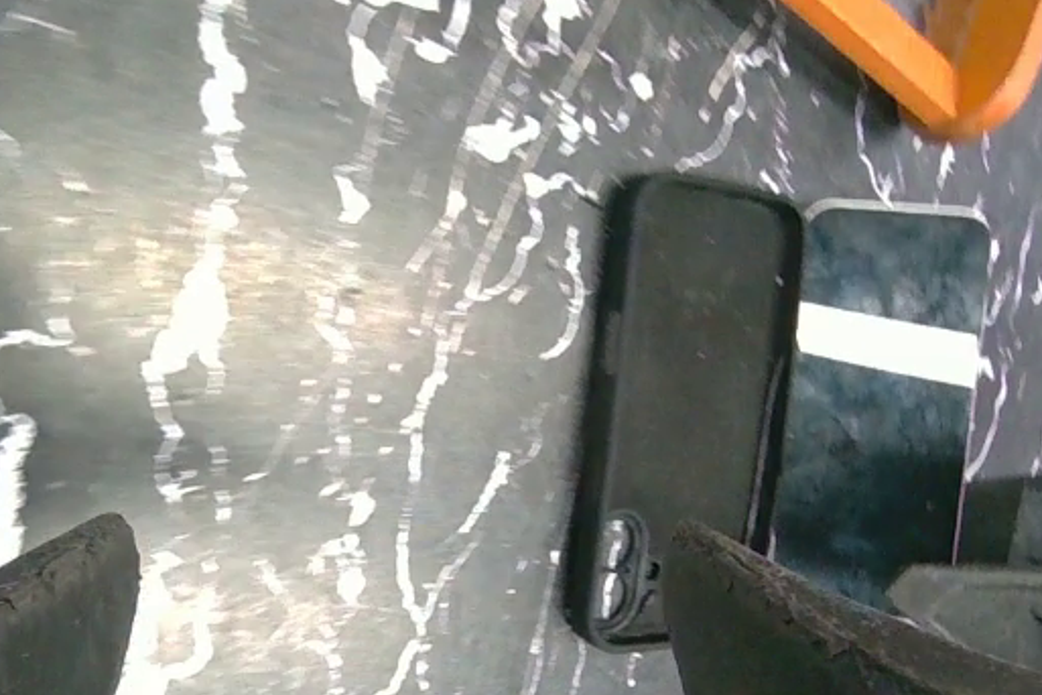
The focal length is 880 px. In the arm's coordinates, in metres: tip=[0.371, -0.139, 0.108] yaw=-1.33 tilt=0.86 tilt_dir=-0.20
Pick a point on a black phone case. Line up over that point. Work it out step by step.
Black phone case: at (703, 238)
Going straight down, the gripper lands at: (248, 464)
Gap right in the image ≈ 0.148 m
Gap up in the image ≈ 0.063 m
Image right, in the arm's axes = (cos(yaw), sin(yaw)) = (cos(-1.33), sin(-1.33)) = (0.238, -0.971)
Image up, in the arm's axes = (-sin(yaw), cos(yaw)) = (0.971, 0.238)
Move = gap right × image right + gap up × image up = 0.148 × (0.238, -0.971) + 0.063 × (0.971, 0.238) = (0.096, -0.129) m
Target = tip + move = (0.371, -0.139) + (0.096, -0.129) = (0.467, -0.268) m
Length of the move = √(0.096² + (-0.129)²) = 0.161 m
Lined up before moving (within 0.02 m)? 0.161 ≥ 0.02, so no
